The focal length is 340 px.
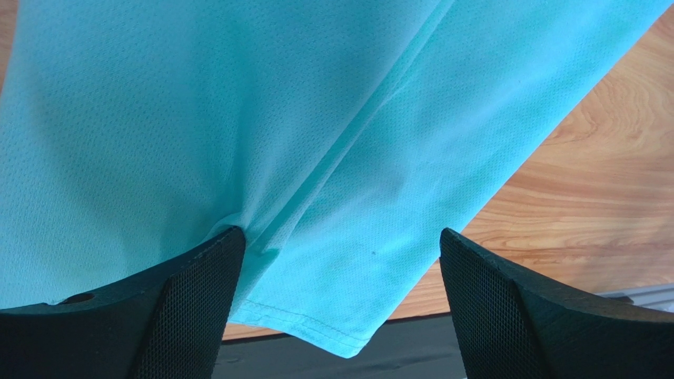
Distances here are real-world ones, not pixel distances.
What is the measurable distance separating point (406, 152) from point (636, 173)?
22.0 centimetres

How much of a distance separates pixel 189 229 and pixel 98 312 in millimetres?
81

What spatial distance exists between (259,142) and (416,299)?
0.17 m

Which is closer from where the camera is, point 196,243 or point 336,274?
point 196,243

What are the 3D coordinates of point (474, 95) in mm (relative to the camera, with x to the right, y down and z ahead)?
(59, -44, 152)

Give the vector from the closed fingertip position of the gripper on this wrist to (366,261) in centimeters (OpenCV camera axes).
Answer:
(1.4, 1.9, 3.9)

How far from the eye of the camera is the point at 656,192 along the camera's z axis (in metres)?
0.29

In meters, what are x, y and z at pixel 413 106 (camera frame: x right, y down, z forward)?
(0.030, -0.037, 0.146)

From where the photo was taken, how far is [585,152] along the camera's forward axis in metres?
0.21

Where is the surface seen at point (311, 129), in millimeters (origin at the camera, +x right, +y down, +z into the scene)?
(-12, -25, 133)

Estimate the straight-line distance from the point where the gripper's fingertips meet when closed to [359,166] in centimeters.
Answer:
3.2

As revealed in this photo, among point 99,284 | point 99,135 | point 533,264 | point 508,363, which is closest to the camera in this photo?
point 508,363

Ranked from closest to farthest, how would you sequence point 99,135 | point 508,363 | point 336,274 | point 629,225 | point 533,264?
1. point 508,363
2. point 99,135
3. point 336,274
4. point 533,264
5. point 629,225

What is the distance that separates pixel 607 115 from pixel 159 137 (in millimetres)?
238

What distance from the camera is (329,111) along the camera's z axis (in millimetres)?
133

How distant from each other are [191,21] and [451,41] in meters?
0.10

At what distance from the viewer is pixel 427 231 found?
0.625ft

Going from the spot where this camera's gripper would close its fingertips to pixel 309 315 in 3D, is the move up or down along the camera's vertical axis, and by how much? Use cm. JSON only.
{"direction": "down", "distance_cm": 5.1}

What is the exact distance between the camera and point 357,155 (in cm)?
14.9

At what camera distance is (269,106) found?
4.83 inches

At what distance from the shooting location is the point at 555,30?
14.8cm

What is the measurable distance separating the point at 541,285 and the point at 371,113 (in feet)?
0.29

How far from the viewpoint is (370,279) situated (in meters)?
0.20

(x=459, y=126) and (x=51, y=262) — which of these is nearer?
(x=51, y=262)

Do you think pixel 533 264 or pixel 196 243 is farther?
pixel 533 264

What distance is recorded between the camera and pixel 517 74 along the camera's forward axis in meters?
0.15

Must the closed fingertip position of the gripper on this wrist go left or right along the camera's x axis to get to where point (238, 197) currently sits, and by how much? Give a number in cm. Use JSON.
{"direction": "left", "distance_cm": 4.1}
